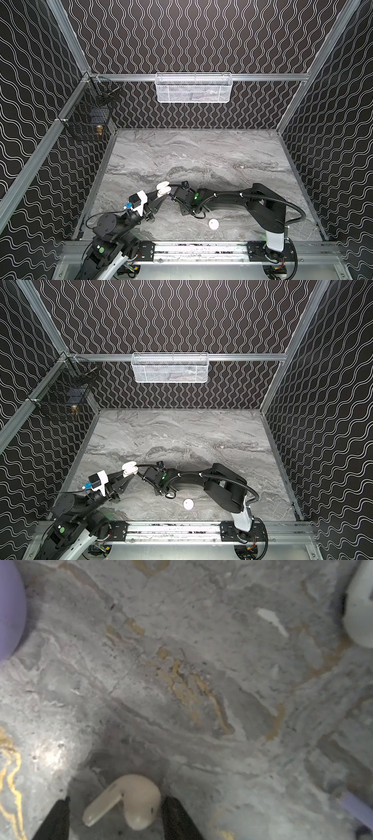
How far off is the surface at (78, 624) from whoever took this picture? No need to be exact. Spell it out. eighty-three millimetres
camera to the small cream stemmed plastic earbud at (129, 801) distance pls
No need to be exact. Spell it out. ninety-three millimetres
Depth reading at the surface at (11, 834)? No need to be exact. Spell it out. ninety-one millimetres
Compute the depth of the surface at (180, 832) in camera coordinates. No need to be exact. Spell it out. eighty-one millimetres
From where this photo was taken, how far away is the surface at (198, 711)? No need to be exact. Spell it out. ninety-nine millimetres
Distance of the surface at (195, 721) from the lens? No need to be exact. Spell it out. one hundred millimetres
